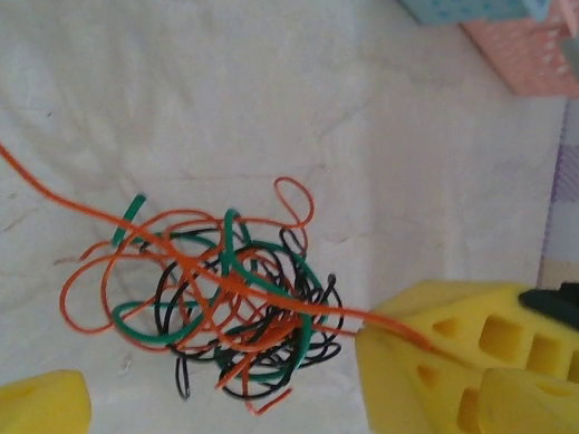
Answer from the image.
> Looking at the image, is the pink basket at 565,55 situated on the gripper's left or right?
right
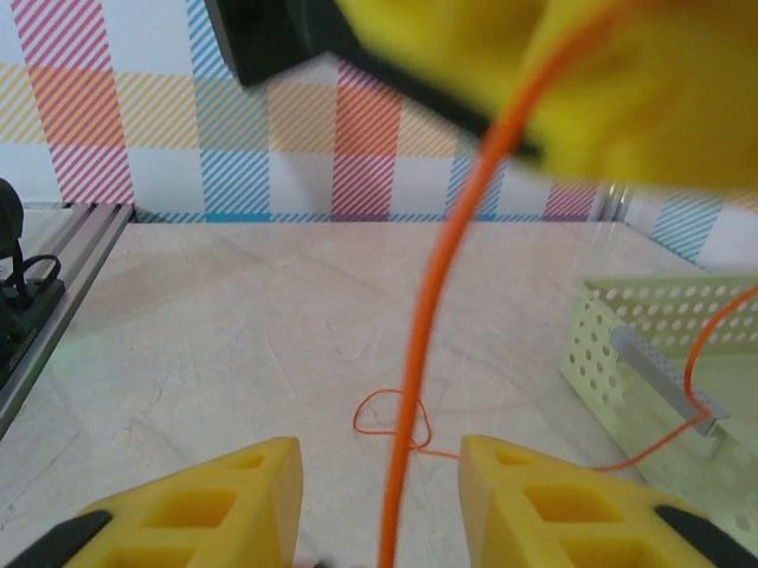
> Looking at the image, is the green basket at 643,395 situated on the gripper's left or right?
right
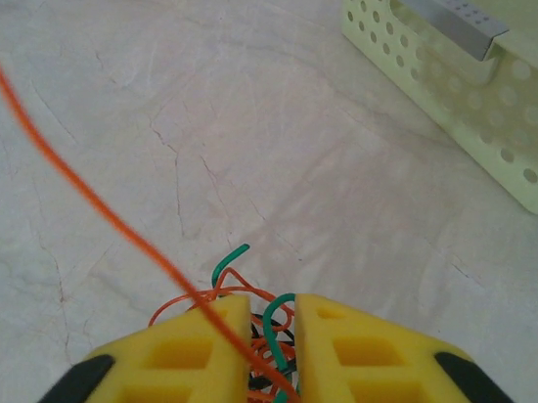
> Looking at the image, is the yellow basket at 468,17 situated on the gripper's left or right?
right
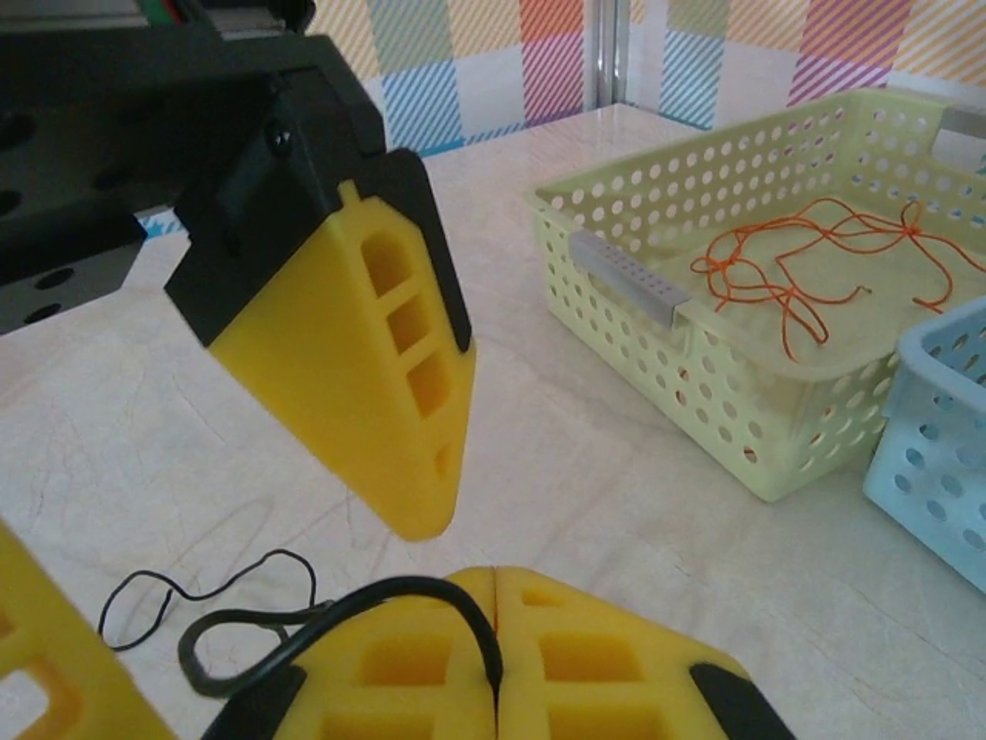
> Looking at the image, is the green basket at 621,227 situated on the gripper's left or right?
right
